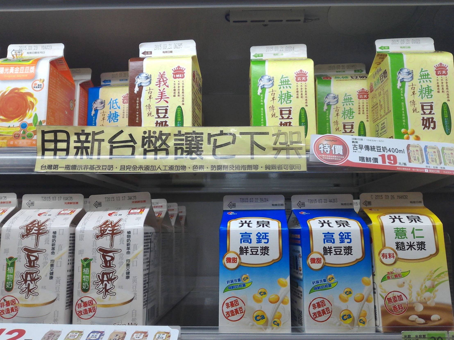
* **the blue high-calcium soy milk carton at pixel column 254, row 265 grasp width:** 2.8 inches.
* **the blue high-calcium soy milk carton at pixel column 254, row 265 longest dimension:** 5.6 inches.
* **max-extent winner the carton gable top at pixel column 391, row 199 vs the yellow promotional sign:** The yellow promotional sign.
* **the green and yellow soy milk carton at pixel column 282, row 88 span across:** 3.1 inches.
